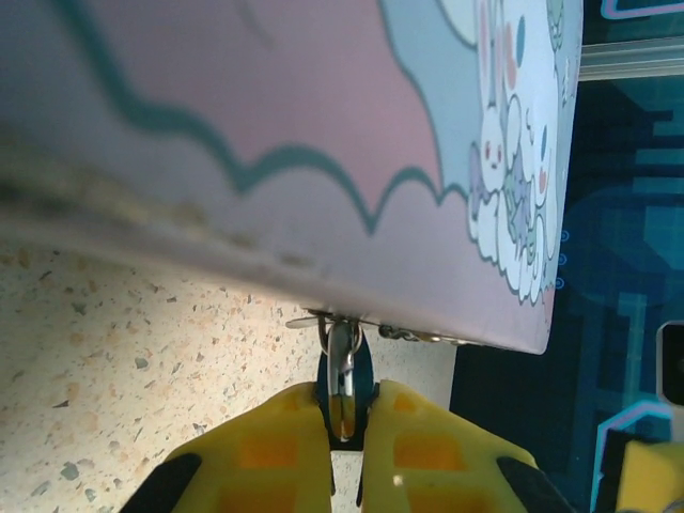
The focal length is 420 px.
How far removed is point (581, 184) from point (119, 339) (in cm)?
70.1

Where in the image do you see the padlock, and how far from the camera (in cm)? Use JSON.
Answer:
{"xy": [342, 372], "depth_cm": 7.8}

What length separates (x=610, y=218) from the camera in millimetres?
619

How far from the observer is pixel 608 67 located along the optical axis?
2.064 feet

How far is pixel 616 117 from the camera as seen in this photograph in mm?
632

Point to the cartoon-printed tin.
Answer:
(268, 128)

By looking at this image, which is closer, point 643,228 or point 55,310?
point 55,310

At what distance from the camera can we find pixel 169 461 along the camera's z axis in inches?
2.40

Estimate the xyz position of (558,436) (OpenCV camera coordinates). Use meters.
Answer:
(0.319, 0.266, 0.606)

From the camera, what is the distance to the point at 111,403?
99 millimetres

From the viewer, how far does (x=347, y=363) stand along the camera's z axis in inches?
3.09

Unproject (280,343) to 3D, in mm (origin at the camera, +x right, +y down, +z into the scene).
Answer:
(-24, 35, 166)

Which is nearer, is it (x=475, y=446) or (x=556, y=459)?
(x=475, y=446)

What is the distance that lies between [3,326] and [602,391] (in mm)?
700

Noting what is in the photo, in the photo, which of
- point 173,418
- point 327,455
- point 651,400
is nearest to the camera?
point 327,455

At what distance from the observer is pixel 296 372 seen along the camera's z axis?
0.592 ft

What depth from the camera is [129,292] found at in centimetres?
10.1

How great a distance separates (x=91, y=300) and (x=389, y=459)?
0.238 ft

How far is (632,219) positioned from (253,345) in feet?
2.146
